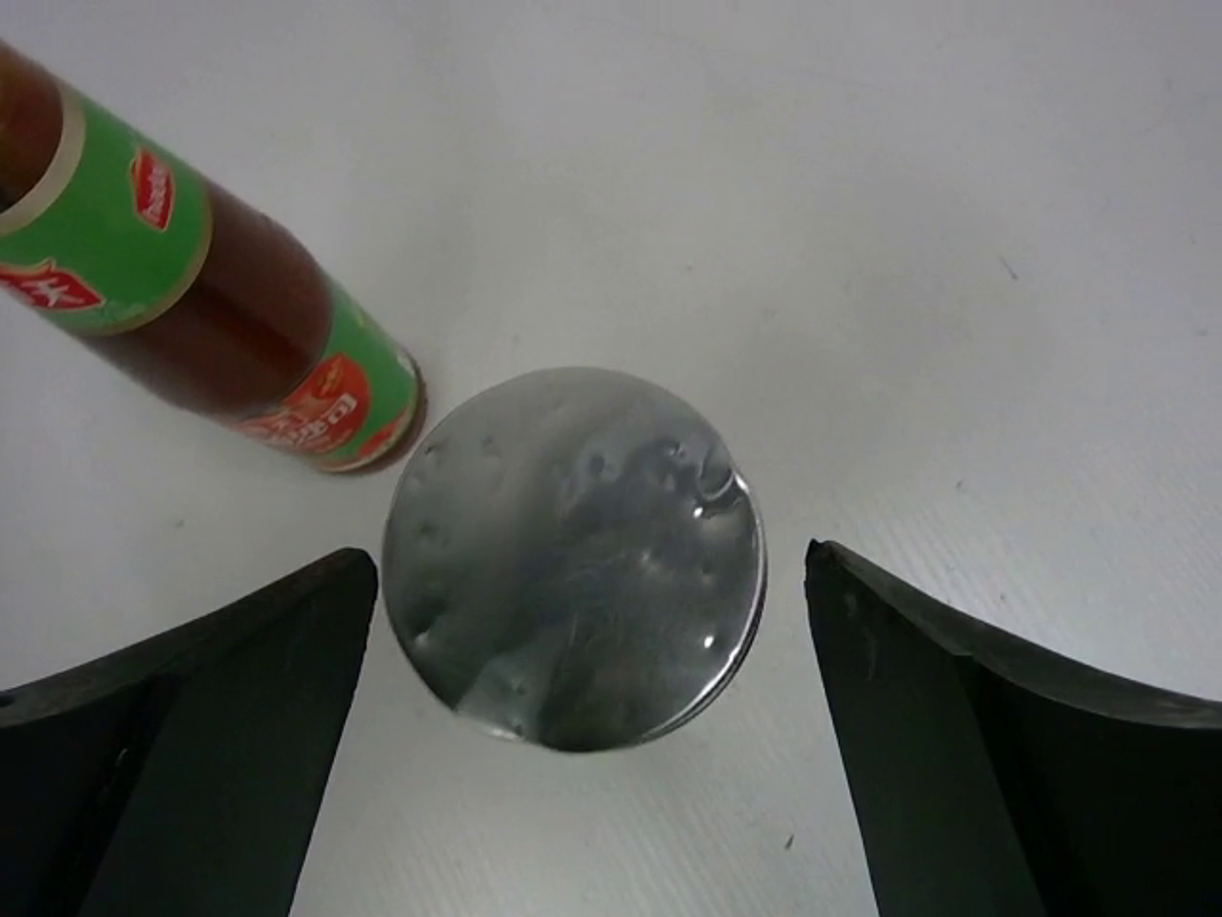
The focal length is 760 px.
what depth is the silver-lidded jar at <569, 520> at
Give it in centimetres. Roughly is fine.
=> 11 centimetres
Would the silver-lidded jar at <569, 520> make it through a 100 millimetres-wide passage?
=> Yes
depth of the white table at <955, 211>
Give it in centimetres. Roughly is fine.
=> 27 centimetres
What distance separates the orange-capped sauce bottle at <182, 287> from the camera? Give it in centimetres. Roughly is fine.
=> 15 centimetres
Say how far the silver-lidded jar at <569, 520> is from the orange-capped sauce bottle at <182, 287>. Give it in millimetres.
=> 97 millimetres
